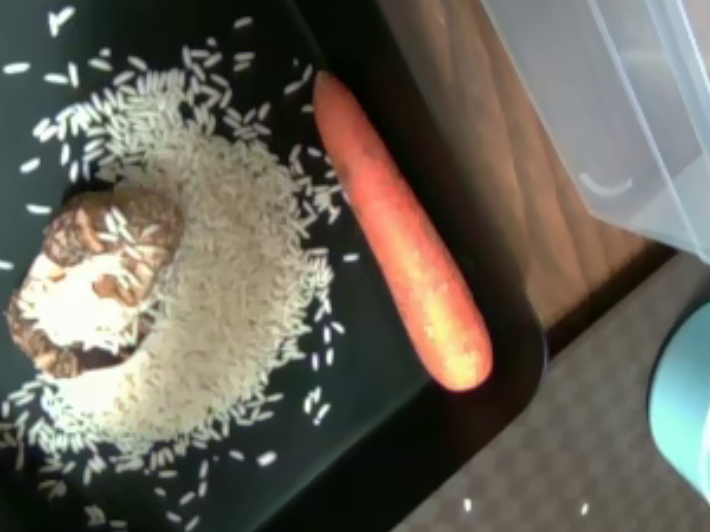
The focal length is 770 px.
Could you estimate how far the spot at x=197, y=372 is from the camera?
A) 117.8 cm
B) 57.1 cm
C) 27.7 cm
C) 27.7 cm

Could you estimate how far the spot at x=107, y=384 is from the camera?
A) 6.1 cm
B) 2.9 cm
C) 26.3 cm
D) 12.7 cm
C) 26.3 cm

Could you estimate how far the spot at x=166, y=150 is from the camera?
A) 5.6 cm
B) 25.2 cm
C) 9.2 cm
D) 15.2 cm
B) 25.2 cm

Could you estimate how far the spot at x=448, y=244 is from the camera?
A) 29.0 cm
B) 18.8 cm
A) 29.0 cm

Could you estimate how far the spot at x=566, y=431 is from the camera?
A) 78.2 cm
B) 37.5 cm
B) 37.5 cm

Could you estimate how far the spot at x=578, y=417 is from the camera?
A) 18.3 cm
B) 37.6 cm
B) 37.6 cm

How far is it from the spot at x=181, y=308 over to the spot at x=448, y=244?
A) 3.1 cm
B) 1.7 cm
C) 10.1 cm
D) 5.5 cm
C) 10.1 cm

